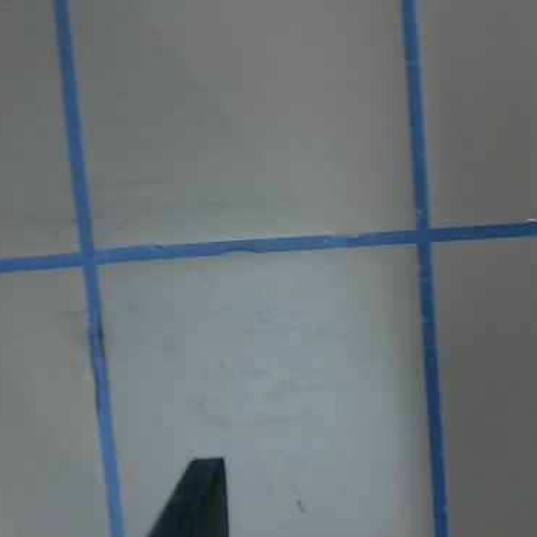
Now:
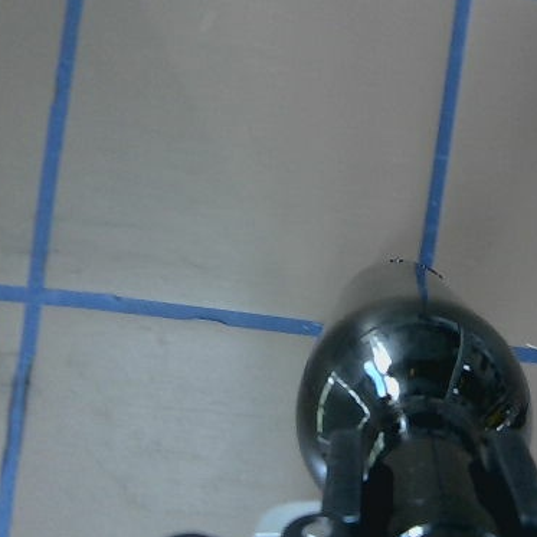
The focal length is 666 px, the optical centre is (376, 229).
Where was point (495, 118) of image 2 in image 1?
[459, 15]
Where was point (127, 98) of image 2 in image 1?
[126, 70]
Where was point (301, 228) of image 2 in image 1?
[302, 154]
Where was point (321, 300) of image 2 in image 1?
[334, 214]
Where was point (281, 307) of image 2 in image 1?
[300, 228]
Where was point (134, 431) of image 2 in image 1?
[198, 358]
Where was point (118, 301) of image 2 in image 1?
[159, 250]
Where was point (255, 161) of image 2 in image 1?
[249, 103]
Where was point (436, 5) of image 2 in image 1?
out of view
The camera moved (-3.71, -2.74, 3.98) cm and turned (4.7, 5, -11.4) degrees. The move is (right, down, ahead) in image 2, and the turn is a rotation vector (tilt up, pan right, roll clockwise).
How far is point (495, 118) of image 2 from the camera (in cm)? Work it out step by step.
Same point in image 1: (459, 15)
Lens distortion: small
Corrected for the turn = (459, 15) rotated by (-4.7, -5, 11.4) degrees = (434, 89)
Parallax in x = 434 - 495 = -61 px
Pixels from centre = 434 - 376 = 58 px
Depth = (focal length × move right - pixels from centre × move ahead) / parallax = (666 × (-3.71) - 58 × 3.98) / (-61) = (-2470.86 - 230.84) / (-61) = -2701.7 / (-61) = 44.3 cm
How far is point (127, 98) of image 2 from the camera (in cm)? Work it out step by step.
Same point in image 1: (126, 70)
Lens distortion: small
Corrected for the turn = (126, 70) rotated by (-4.7, -5, 11.4) degrees = (95, 69)
Parallax in x = 95 - 127 = -32 px
Pixels from centre = 95 - 376 = -281 px
Depth = (focal length × move right - pixels from centre × move ahead) / parallax = (666 × (-3.71) - (-281) × 3.98) / (-32) = (-2470.86 - (-1118.38)) / (-32) = -1352.48 / (-32) = 42.3 cm
